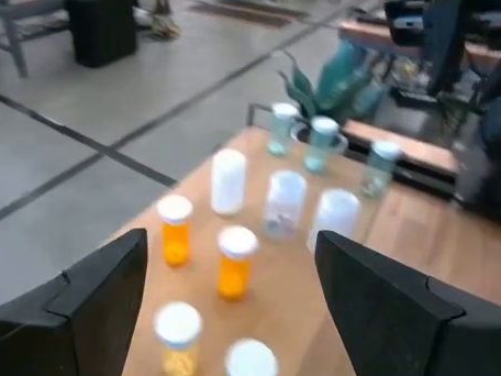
1. Relative to my fingertips, how far to the side is the yellow bottle at (174, 205), in inches?
left: 1.4
2. Relative to my fingertips, how far to the side is the white cap at (252, 363), in inches?
right: 0.5
3. Sighting down the gripper, is the white bottle at (230, 159) within 0.7in of that line? Return a boolean.
false
4. How far forward until the jaws are level with the orange medicine bottle at (237, 239), in inches? Digits only.
5.2
5. How far ahead of the fingertips is the white bottle at (230, 159), measured along the gripper's pointing direction, in inches? Digits only.
9.3
6. Vertical misalignment, gripper frame, to the white cap at (252, 363): how much and which way, in inches?
down: 3.8
